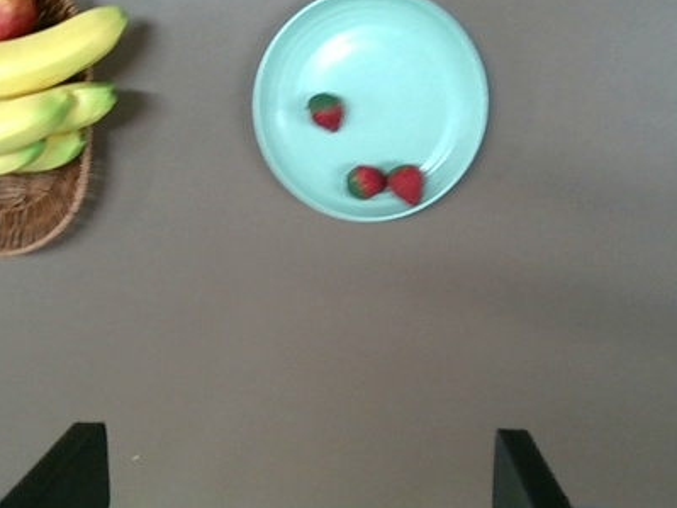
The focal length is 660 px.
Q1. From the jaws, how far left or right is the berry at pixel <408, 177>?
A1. 7cm to the right

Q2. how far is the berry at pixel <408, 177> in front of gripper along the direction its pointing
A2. about 41cm

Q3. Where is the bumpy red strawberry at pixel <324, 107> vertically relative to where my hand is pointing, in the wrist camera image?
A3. 12cm up

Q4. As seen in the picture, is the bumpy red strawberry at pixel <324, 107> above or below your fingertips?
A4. above

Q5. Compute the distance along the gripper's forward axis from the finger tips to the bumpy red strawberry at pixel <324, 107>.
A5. about 41cm

